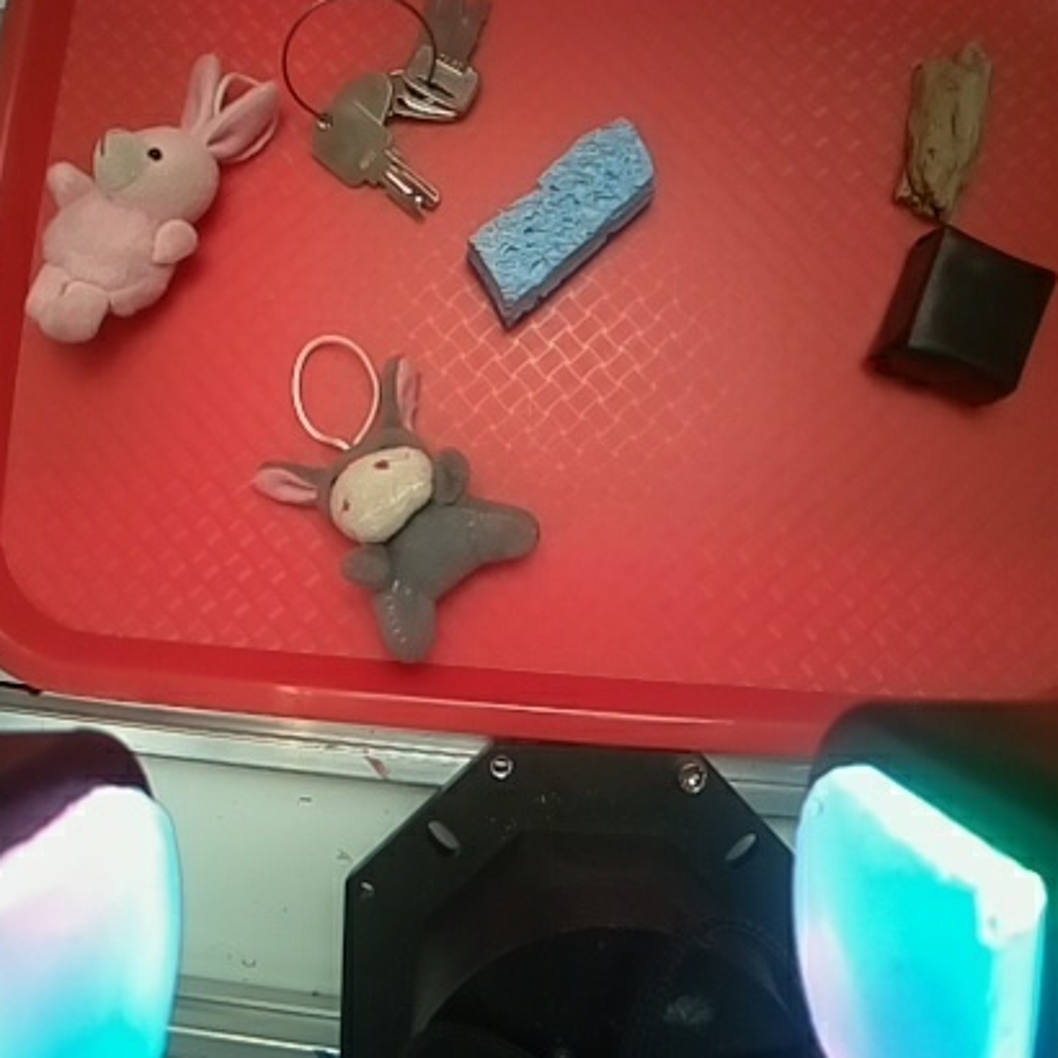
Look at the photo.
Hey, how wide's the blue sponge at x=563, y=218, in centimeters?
3.0 cm or so.
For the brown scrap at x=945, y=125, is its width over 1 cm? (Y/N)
Y
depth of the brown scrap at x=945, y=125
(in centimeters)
Looks like 28.8 cm.
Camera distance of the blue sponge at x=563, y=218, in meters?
Approximately 0.276 m.
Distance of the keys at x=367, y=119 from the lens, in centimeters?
I'd say 29.8 cm.
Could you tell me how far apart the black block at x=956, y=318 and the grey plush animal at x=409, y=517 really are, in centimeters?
Roughly 19.0 cm.
